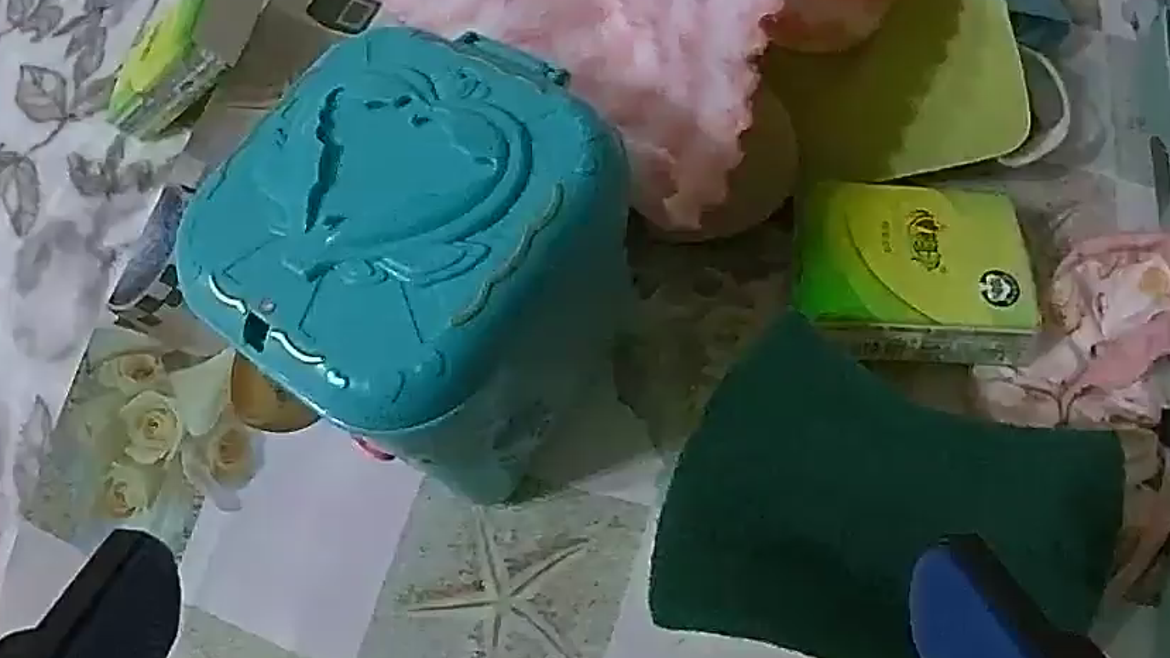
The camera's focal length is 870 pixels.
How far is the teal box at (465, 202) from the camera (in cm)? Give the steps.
Actual size: about 8.0 cm
Edge pixels: (306, 401), (565, 80)
Size in the image = sqrt((565 - 306)^2 + (401 - 80)^2) = 412 px
Depth = focal length * actual size / size in the image = 870 * 8.0 / 412 = 16.9 cm
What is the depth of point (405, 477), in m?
0.229
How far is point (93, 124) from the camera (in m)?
0.319
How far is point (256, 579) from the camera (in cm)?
22.1
